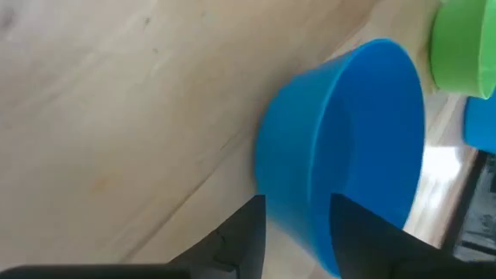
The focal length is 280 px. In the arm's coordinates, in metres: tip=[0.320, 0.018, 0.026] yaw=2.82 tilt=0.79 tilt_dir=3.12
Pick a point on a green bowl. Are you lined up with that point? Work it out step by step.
Green bowl: pixel (470, 26)
Where the gripper would land, going straight down: (300, 205)
Error right in the picture ~ 0.236 m
Error up in the picture ~ 0.117 m
Picture right, in the arm's axes = (cos(yaw), sin(yaw)) = (cos(2.82), sin(2.82)) = (-0.949, 0.316)
Picture up, in the arm's axes = (-sin(yaw), cos(yaw)) = (-0.316, -0.949)
Move = error right * picture right + error up * picture up = 0.236 * (-0.949, 0.316) + 0.117 * (-0.316, -0.949) = (-0.261, -0.036) m
Goal = tip + move = (0.320, 0.018) + (-0.261, -0.036) = (0.059, -0.018) m
Length of the move = sqrt((-0.261)**2 + (-0.036)**2) = 0.263 m
Lined up (within 0.02 m)? 0.263 >= 0.02, so no
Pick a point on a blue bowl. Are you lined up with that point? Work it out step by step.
Blue bowl: pixel (339, 144)
Where the gripper would land, going straight down: (300, 205)
Error right in the picture ~ 0.081 m
Error up in the picture ~ 0.015 m
Picture right, in the arm's axes = (cos(yaw), sin(yaw)) = (cos(2.82), sin(2.82)) = (-0.949, 0.316)
Picture up, in the arm's axes = (-sin(yaw), cos(yaw)) = (-0.316, -0.949)
Move = error right * picture right + error up * picture up = 0.081 * (-0.949, 0.316) + 0.015 * (-0.316, -0.949) = (-0.082, 0.011) m
Goal = tip + move = (0.320, 0.018) + (-0.082, 0.011) = (0.238, 0.029) m
Length of the move = sqrt((-0.082)**2 + 0.011**2) = 0.083 m
Lined up (within 0.02 m)? 0.083 >= 0.02, so no
